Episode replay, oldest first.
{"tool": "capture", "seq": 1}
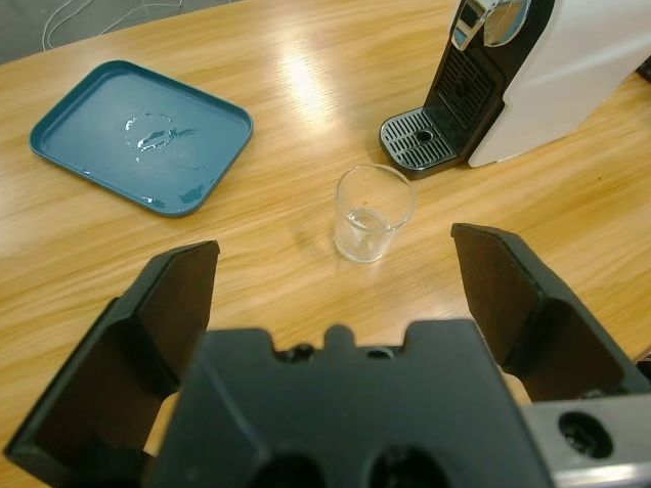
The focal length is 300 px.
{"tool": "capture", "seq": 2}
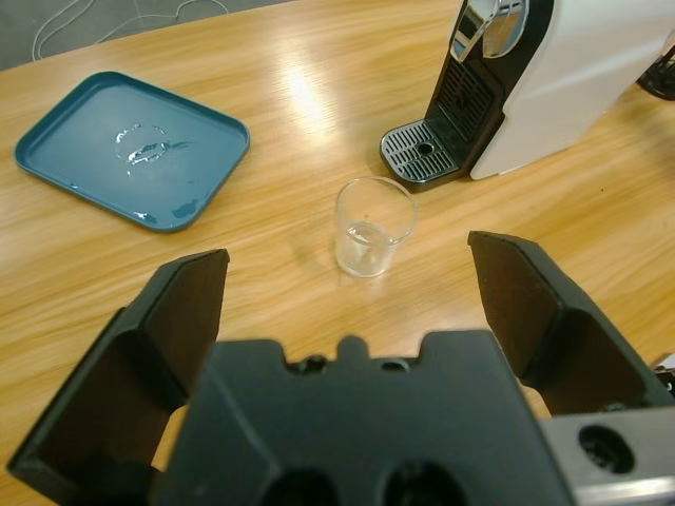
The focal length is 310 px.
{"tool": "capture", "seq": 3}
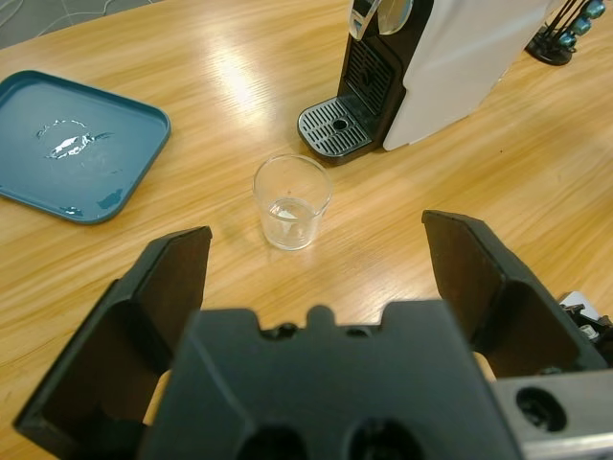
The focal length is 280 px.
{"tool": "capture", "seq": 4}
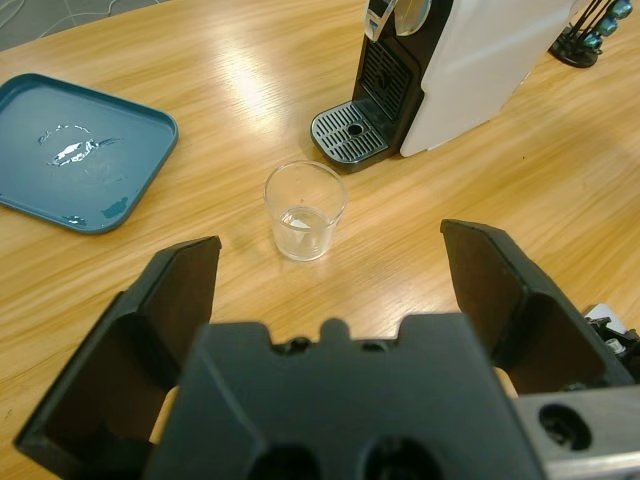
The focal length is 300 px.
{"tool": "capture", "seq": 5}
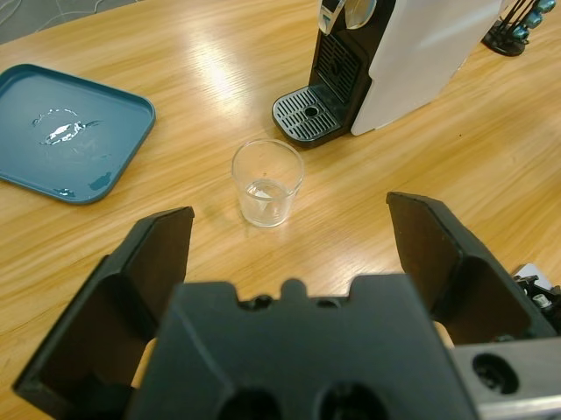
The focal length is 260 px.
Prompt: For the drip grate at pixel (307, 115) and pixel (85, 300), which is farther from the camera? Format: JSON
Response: {"estimate": "drip grate at pixel (307, 115)"}

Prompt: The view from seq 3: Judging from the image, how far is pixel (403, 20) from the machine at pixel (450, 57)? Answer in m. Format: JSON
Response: {"estimate_m": 0.072}

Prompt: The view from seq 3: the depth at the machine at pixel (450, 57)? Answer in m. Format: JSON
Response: {"estimate_m": 0.274}

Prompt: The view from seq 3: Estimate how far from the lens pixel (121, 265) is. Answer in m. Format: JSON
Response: {"estimate_m": 0.294}

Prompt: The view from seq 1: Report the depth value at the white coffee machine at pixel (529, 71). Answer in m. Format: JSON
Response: {"estimate_m": 0.260}

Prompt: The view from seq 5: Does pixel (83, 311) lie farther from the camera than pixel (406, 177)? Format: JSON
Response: {"estimate": false}

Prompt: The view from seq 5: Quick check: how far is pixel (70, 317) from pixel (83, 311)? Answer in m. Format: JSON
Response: {"estimate_m": 0.003}

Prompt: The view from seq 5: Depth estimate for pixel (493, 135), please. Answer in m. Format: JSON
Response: {"estimate_m": 0.420}

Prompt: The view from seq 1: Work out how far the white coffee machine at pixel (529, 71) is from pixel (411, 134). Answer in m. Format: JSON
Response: {"estimate_m": 0.136}

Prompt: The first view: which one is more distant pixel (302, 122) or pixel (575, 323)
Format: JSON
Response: {"estimate": "pixel (302, 122)"}

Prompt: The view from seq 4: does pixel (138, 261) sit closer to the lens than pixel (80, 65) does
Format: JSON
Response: {"estimate": true}

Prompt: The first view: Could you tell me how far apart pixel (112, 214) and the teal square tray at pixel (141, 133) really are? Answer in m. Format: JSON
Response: {"estimate_m": 0.113}

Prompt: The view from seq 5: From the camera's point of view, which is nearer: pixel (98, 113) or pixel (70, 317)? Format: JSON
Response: {"estimate": "pixel (70, 317)"}

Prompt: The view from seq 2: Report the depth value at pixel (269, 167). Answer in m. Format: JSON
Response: {"estimate_m": 0.378}

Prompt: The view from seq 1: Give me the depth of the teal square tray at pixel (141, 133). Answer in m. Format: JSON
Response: {"estimate_m": 0.389}

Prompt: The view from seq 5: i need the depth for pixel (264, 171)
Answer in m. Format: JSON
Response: {"estimate_m": 0.344}

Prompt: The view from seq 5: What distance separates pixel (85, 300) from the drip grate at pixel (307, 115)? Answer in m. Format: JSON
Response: {"estimate_m": 0.350}

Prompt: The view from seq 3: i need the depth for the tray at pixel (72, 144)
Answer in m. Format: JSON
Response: {"estimate_m": 0.335}

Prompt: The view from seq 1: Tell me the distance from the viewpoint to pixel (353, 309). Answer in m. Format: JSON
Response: {"estimate_m": 0.312}

